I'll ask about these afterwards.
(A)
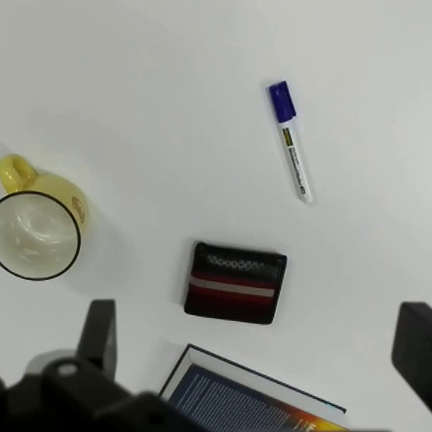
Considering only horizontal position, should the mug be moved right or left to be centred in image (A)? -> right
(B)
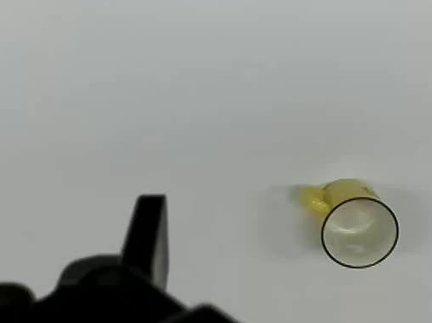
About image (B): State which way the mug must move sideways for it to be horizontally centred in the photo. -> left
